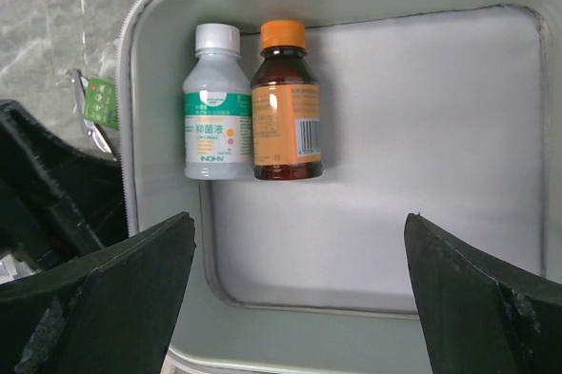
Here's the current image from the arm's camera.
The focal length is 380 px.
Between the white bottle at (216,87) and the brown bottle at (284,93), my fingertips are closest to the brown bottle.
